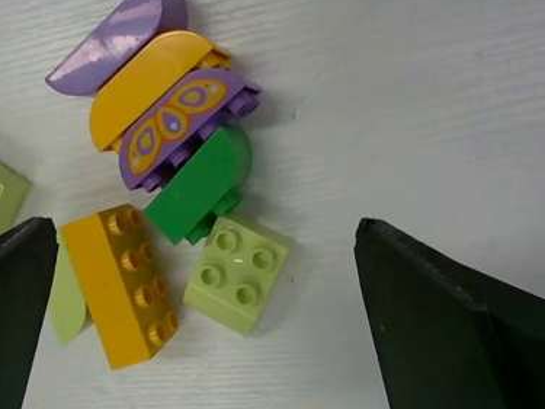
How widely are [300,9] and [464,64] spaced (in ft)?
0.223

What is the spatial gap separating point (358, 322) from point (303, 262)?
0.108 feet

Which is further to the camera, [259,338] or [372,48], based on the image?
[259,338]

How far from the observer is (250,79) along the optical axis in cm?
24.1

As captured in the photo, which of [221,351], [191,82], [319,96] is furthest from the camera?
[221,351]

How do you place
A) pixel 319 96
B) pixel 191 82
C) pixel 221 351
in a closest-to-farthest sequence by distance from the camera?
1. pixel 191 82
2. pixel 319 96
3. pixel 221 351

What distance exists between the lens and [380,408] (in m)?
0.251

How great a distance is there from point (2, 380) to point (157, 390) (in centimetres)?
16.2

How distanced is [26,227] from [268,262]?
11.8cm

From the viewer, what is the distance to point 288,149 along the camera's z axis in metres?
0.243

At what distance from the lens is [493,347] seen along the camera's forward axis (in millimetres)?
84

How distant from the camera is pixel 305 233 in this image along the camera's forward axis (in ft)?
0.808

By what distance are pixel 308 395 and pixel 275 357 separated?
2.1 centimetres

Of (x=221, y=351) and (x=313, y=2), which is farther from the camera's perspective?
(x=221, y=351)

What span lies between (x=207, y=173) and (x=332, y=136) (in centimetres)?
5.6

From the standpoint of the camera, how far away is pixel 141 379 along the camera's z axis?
0.268 m

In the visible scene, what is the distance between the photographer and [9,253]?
0.115 meters

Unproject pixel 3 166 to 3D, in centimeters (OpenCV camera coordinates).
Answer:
(-13.1, -1.8, 26.6)

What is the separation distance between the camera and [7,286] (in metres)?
0.114

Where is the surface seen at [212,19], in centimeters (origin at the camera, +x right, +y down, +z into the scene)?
(-2.6, -8.0, 24.1)

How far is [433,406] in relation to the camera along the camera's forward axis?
0.107m

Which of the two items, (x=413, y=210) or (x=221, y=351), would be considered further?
(x=221, y=351)

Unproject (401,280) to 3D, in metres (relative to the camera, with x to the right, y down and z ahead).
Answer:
(0.026, 0.015, 0.121)
